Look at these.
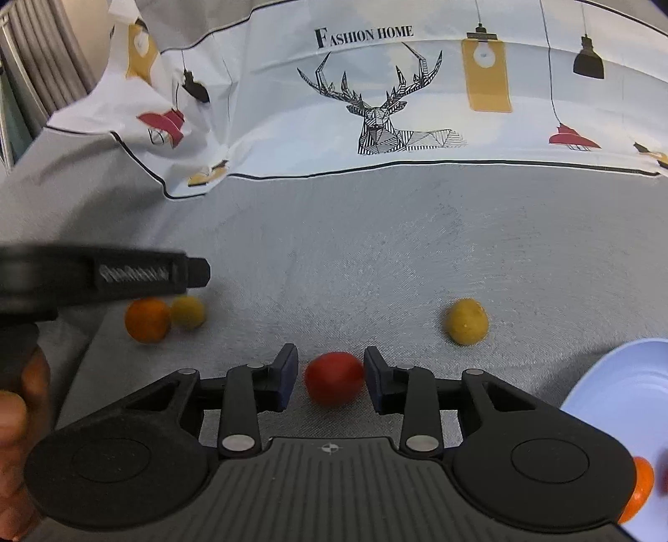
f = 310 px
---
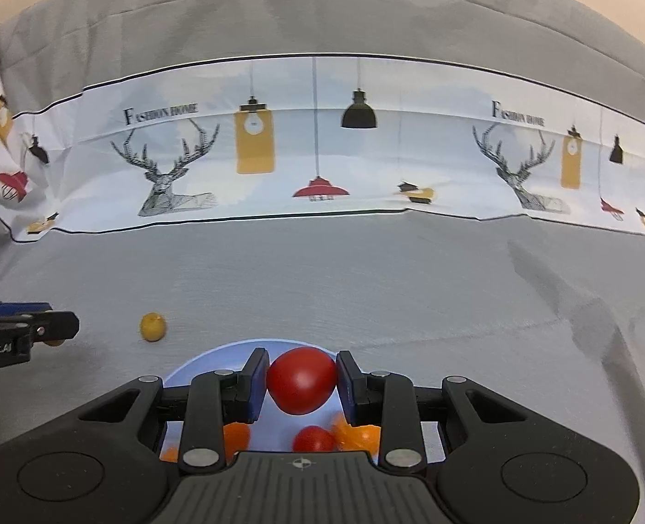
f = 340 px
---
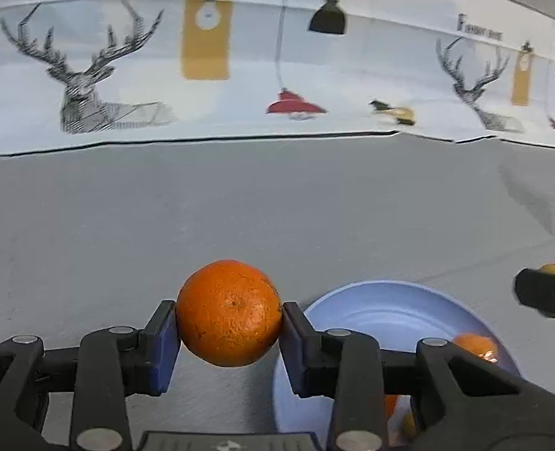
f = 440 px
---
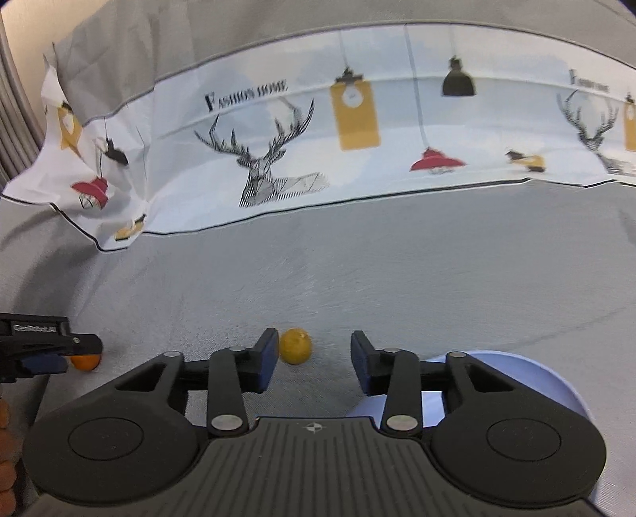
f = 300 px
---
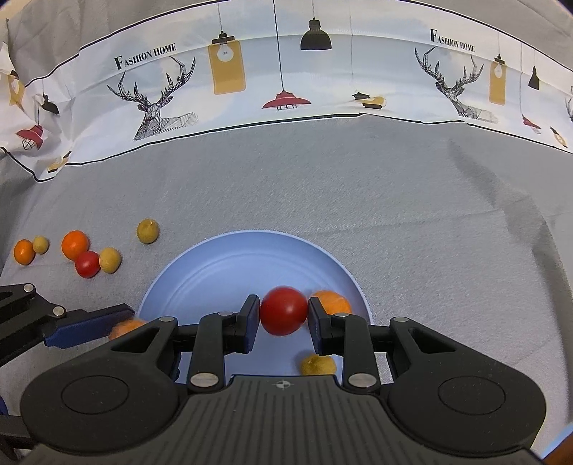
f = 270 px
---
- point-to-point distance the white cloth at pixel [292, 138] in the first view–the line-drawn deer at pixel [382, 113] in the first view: 125 millimetres.
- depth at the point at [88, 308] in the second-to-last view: 312 millimetres.
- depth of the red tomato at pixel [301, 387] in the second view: 125 millimetres.
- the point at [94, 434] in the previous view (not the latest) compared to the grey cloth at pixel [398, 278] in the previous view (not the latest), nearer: The point at [94, 434] in the previous view (not the latest).
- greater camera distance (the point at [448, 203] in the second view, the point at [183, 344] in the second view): The point at [448, 203] in the second view.
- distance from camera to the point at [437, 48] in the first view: 310 millimetres.
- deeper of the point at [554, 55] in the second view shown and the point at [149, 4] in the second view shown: The point at [554, 55] in the second view shown.
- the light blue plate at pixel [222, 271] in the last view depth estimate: 254 millimetres.
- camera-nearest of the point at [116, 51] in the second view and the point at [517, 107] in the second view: The point at [116, 51] in the second view.
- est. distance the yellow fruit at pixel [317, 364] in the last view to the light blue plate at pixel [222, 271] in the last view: 126 millimetres.
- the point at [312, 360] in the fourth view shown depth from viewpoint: 235 millimetres.
